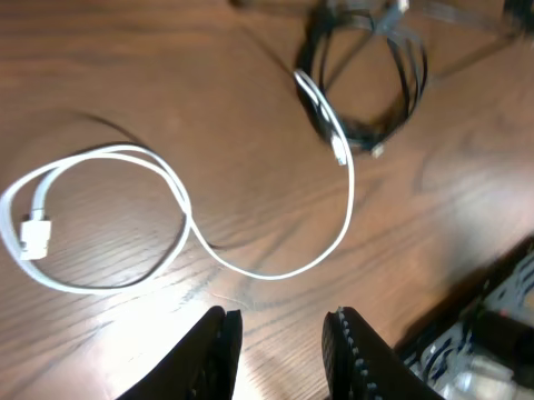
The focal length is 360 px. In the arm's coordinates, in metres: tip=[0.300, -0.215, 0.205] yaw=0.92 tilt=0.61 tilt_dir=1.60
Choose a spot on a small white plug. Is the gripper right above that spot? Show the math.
Small white plug: at (37, 227)
Spot straight below the gripper: (149, 221)
Error right in the picture ≈ -0.076 m
Error up in the picture ≈ 0.000 m
Picture right, in the arm's axes = (cos(yaw), sin(yaw)) = (cos(0.92), sin(0.92)) = (0.606, 0.796)
Picture up, in the arm's axes = (-sin(yaw), cos(yaw)) = (-0.796, 0.606)
Move = error right × picture right + error up × picture up = -0.076 × (0.606, 0.796) + 0.000 × (-0.796, 0.606) = (-0.046, -0.060) m
Goal = tip + move = (0.300, -0.215) + (-0.046, -0.060) = (0.254, -0.275) m
Distance to move = √((-0.046)² + (-0.060)²) = 0.076 m
Lined up (within 0.02 m)? 0.076 ≥ 0.02, so no
